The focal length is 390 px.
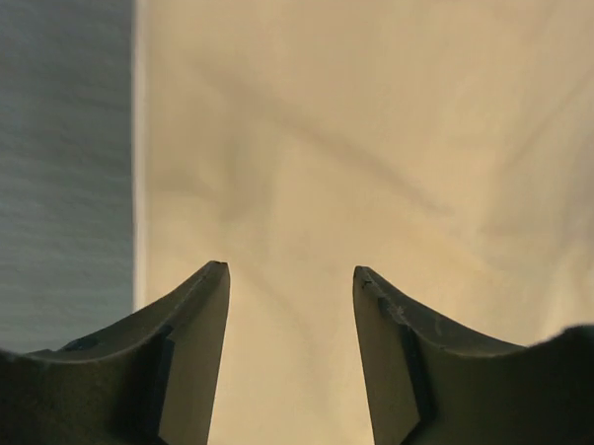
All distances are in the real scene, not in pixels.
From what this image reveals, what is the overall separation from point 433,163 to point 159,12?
209 mm

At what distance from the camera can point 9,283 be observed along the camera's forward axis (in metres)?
0.206

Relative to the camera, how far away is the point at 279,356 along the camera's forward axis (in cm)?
27.5

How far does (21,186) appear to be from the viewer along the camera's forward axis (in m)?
0.201

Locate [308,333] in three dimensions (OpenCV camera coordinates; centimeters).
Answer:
(0.8, 8.1, 28.0)

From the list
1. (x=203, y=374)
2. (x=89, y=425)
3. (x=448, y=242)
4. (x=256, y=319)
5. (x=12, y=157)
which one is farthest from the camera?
(x=448, y=242)

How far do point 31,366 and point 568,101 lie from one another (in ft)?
1.360

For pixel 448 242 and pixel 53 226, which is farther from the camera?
pixel 448 242

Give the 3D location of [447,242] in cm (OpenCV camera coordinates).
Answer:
(12.2, 1.6, 31.3)

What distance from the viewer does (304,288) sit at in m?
0.272

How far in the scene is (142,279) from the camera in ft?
0.759

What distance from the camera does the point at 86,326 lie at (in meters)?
0.224

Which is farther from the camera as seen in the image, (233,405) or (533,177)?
(533,177)

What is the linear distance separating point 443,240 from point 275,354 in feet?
0.522

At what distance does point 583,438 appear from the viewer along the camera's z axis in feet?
0.114

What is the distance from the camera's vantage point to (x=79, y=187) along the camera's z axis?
21.1cm

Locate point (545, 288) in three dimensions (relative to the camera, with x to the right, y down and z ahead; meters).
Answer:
(0.239, 0.064, 0.368)

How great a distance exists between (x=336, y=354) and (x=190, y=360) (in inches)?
8.64

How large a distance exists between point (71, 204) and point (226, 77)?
113 millimetres

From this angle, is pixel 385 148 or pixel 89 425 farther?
pixel 385 148

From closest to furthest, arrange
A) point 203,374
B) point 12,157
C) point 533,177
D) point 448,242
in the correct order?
point 203,374 → point 12,157 → point 448,242 → point 533,177

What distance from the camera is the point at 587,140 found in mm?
353

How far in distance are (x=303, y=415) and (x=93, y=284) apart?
0.179 metres
